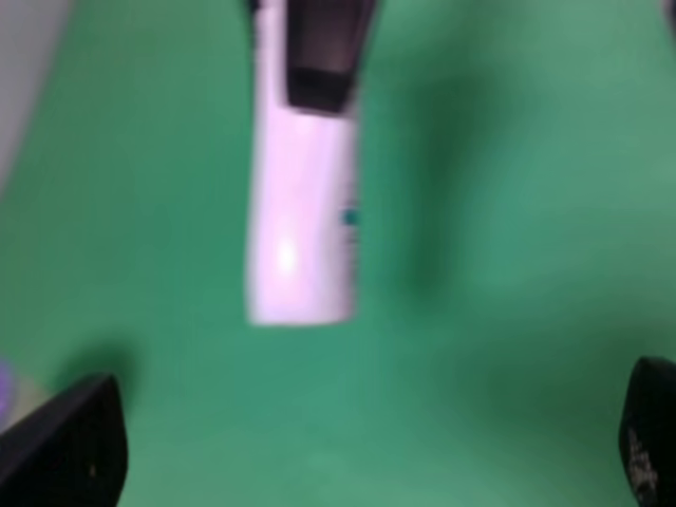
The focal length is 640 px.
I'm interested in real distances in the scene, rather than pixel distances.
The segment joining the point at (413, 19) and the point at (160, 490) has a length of 38.1 cm.
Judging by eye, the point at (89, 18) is 65.5 cm from the camera.
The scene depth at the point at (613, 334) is 34.8 cm.
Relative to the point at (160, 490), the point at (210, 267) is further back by 7.2 cm.
